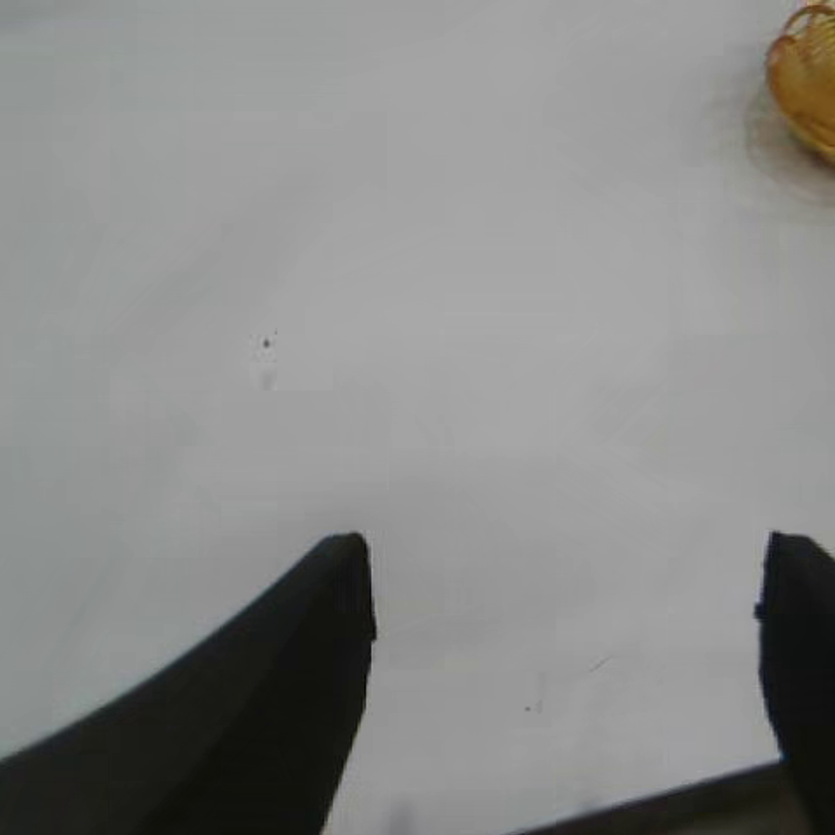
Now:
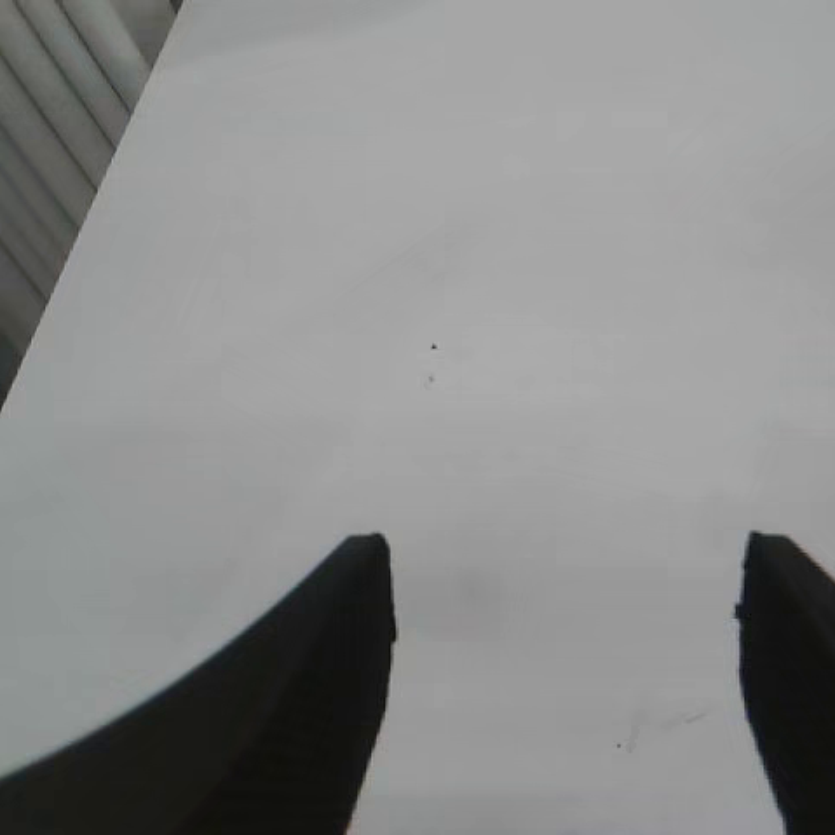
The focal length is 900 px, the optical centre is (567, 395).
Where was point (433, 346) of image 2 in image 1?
[269, 342]
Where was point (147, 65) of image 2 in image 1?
out of view
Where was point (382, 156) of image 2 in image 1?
[171, 135]
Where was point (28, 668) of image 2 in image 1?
out of view
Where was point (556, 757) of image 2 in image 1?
[468, 733]
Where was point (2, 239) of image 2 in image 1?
out of view
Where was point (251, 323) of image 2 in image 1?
[58, 344]
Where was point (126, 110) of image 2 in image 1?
out of view
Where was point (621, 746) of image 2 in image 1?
[530, 708]
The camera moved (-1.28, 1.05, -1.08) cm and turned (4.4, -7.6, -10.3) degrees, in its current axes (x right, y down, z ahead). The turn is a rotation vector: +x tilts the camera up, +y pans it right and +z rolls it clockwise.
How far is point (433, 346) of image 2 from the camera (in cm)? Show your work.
In image 1: (269, 342)
Lens distortion: small
Without the rotation = (269, 342) rotated by (-4.4, 7.6, 10.3) degrees = (404, 371)
Disparity in x = 404 − 433 = -29 px
Pixels from centre = 404 − 567 = -163 px
Depth = (focal length × move right − pixels from centre × move ahead) / disparity = (900 × (-1.28) − (-163) × (-1.08)) / (-29) = (-1152 − 176.04) / (-29) = -1328.04 / (-29) = 45.8 cm
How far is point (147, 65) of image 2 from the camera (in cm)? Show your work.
In image 1: out of view, so can't triangulate
Depth by eye ≈ 66.5 cm
